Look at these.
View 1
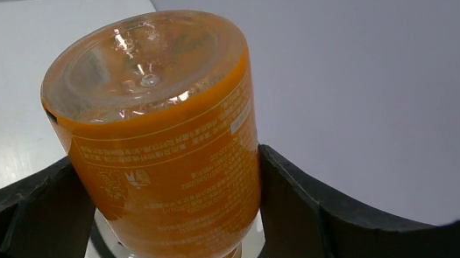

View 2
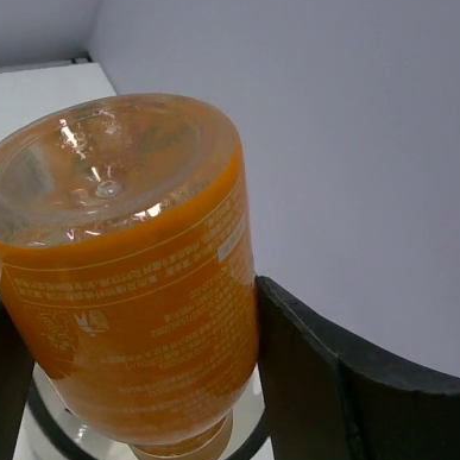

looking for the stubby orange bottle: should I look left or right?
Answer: left
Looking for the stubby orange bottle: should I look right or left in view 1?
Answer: left
